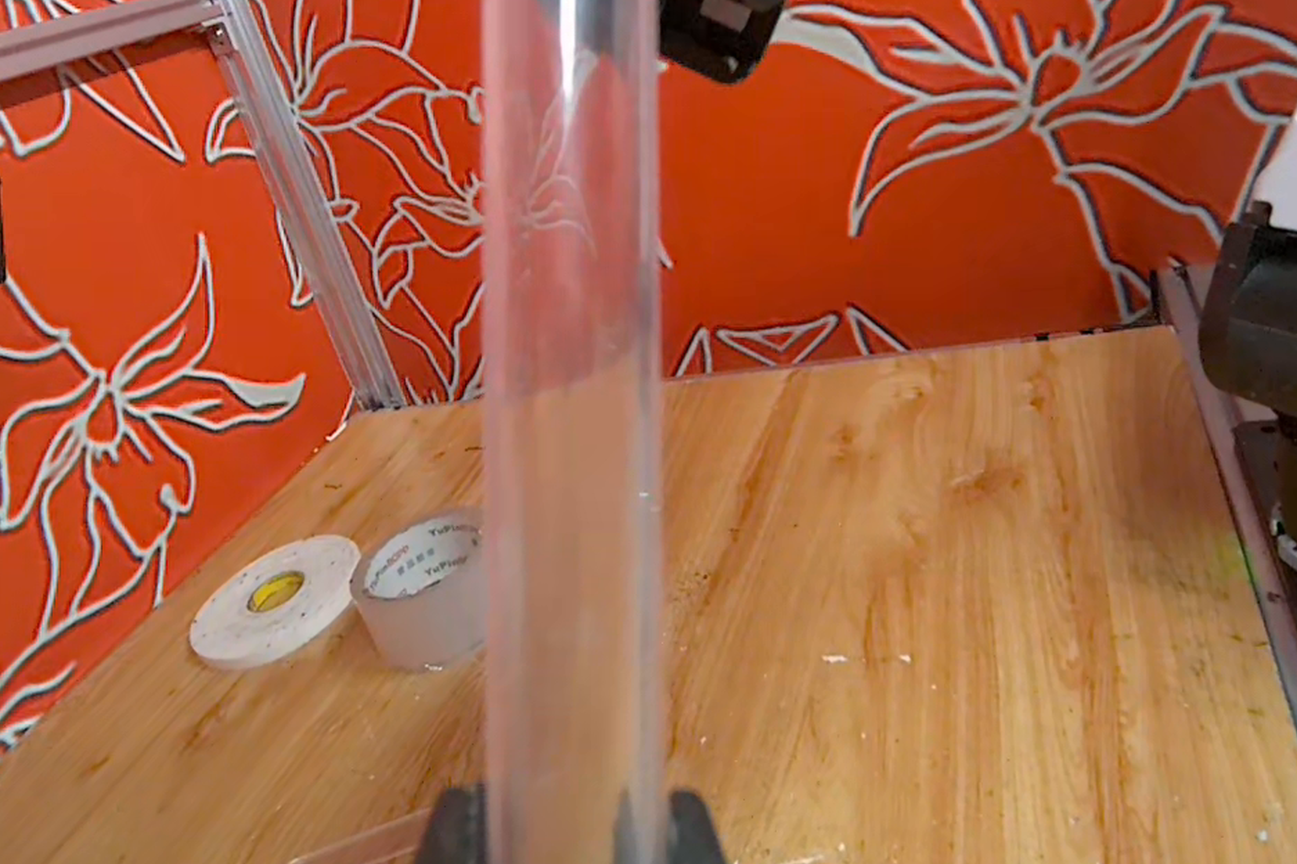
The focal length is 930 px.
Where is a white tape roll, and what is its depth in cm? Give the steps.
Position in the image: (427, 583)
Edge pixels: (416, 523), (424, 667)
Size in the image = sqrt((424 - 416)**2 + (667 - 523)**2) = 144 px
Physical size ~ 8.6 cm
Distance from the camera = focal length * physical size / size in the image = 930 * 8.6 / 144 = 55.5 cm
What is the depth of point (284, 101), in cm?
90.4
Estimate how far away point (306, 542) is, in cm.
71.6
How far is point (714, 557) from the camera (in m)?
0.55
